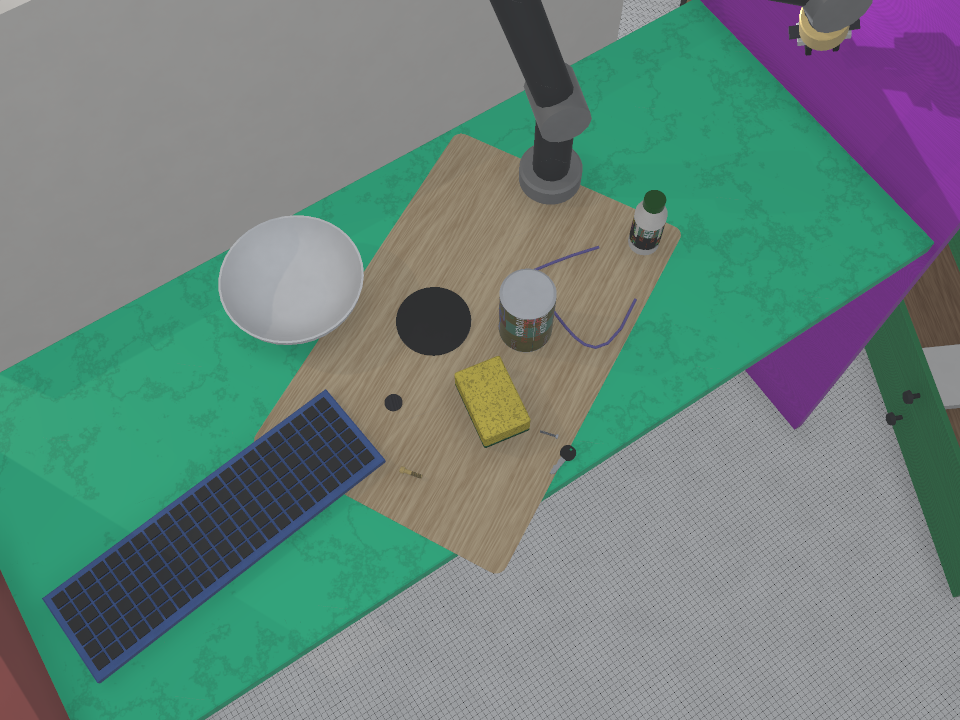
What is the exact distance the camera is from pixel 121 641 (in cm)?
123.5

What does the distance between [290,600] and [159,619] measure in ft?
0.52

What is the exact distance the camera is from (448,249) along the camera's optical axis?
1.47 m

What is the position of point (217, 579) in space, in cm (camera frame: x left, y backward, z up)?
(32.5, -126.8, -27.2)

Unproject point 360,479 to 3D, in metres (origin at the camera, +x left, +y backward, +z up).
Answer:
(0.154, -1.324, -0.154)

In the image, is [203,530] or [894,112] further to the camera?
[894,112]

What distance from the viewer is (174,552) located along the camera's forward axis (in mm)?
1279

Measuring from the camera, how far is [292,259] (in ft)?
4.78

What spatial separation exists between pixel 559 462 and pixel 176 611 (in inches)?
20.20

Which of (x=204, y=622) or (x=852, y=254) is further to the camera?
(x=852, y=254)

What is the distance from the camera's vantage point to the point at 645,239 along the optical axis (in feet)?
4.68

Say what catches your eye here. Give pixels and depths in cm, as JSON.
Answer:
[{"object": "keyboard", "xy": [211, 535], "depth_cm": 128.7}]

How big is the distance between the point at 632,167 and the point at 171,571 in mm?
862

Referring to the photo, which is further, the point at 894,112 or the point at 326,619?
the point at 894,112

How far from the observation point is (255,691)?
1955mm

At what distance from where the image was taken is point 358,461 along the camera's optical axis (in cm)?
132.6

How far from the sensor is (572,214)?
4.908 ft

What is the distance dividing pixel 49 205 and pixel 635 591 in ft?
4.19
